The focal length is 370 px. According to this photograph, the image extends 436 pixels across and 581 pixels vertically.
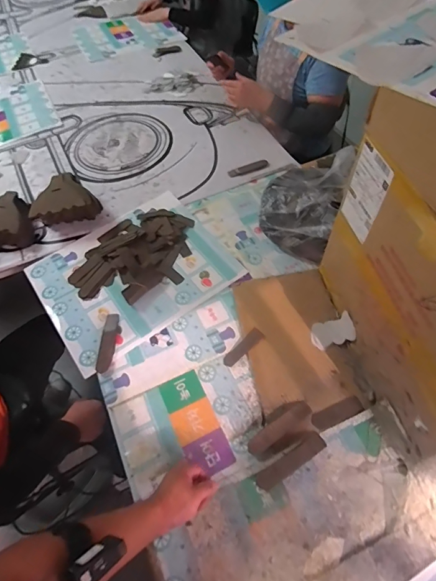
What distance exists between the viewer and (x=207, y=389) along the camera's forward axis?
77.8cm

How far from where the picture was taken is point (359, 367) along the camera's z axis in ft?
2.524

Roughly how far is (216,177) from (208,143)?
169 mm

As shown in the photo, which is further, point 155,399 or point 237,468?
point 155,399

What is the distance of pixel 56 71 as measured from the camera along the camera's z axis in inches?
58.75

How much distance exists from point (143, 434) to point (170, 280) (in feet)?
1.183

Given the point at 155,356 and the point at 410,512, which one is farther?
the point at 155,356

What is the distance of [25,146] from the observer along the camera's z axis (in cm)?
126.7

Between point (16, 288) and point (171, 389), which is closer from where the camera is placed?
point (171, 389)

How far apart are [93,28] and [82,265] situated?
1.380 m

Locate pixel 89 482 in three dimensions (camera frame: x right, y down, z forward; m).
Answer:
(-0.403, 0.604, 1.190)

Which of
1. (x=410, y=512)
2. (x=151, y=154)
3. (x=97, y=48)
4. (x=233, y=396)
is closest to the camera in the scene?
(x=410, y=512)

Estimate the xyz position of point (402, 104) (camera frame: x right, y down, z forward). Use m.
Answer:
(0.262, -0.264, 0.508)

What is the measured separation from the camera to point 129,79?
4.702ft

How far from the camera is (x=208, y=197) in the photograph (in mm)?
1063

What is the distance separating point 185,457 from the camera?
0.702 meters

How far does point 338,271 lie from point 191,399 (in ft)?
1.370

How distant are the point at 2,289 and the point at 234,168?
115.9cm

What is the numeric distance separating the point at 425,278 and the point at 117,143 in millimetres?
1044

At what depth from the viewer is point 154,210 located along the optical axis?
1041 mm

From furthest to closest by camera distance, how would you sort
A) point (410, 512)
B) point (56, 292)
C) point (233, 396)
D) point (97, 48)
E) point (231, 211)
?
point (97, 48)
point (231, 211)
point (56, 292)
point (233, 396)
point (410, 512)

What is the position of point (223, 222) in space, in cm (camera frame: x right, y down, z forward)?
(1.6, -18.7, 100.7)

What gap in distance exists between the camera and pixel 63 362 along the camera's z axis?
137.1 cm
